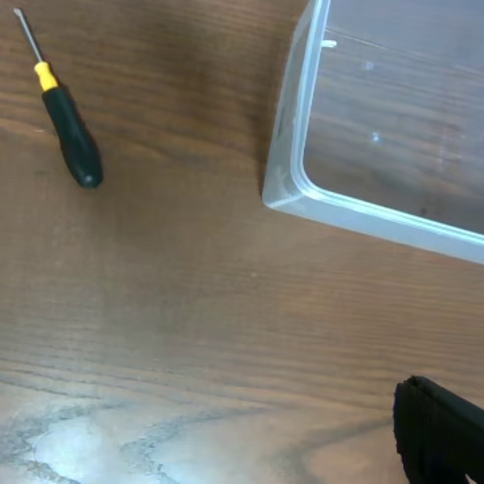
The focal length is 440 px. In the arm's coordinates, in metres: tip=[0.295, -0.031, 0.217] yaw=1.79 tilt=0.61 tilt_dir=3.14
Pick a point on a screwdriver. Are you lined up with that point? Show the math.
Screwdriver: pixel (81, 155)
Going straight down, the gripper lands at: (135, 331)
Offset right in the image ≈ -0.043 m
Offset up in the image ≈ 0.124 m
Image right, in the arm's axes = (cos(yaw), sin(yaw)) = (cos(1.79), sin(1.79)) = (-0.217, 0.976)
Image up, in the arm's axes = (-sin(yaw), cos(yaw)) = (-0.976, -0.217)
Move = offset right × image right + offset up × image up = -0.043 × (-0.217, 0.976) + 0.124 × (-0.976, -0.217) = (-0.112, -0.069) m
New position = tip + move = (0.295, -0.031) + (-0.112, -0.069) = (0.183, -0.100) m
Distance to move = √((-0.112)² + (-0.069)²) = 0.132 m
Lined up (within 0.02 m)? 0.132 ≥ 0.02, so no
